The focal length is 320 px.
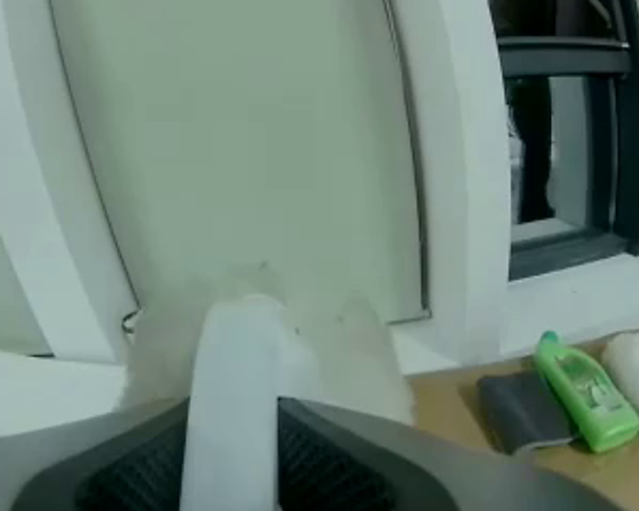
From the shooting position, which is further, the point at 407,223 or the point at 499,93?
the point at 407,223

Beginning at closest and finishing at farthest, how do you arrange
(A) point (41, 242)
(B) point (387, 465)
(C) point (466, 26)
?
(B) point (387, 465) → (C) point (466, 26) → (A) point (41, 242)

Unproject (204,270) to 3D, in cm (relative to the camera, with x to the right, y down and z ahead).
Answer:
(-30.1, 4.1, 80.9)

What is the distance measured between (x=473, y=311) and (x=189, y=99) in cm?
77.9

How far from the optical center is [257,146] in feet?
2.31

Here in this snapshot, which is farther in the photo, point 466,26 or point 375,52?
point 375,52

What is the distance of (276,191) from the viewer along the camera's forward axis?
745 millimetres

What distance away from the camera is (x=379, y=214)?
2.551 ft

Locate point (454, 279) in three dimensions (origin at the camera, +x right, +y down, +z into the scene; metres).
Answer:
(0.294, 0.051, 0.702)

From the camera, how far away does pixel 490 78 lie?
50.7cm

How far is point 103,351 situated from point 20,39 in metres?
0.81

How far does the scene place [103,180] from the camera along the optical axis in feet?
2.31

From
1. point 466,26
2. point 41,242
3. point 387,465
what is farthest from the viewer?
point 41,242

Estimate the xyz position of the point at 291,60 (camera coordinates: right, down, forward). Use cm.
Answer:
(-4.7, -42.6, 64.4)

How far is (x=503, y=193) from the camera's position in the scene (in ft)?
1.91

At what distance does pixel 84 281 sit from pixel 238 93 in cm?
57.5

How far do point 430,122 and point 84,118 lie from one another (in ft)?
2.71

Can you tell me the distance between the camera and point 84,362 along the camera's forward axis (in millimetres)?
699

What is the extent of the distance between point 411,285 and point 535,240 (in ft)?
2.10

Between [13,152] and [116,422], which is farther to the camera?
[13,152]

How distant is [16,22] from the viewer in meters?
0.43

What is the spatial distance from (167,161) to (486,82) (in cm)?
68.9

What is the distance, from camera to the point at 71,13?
0.54m
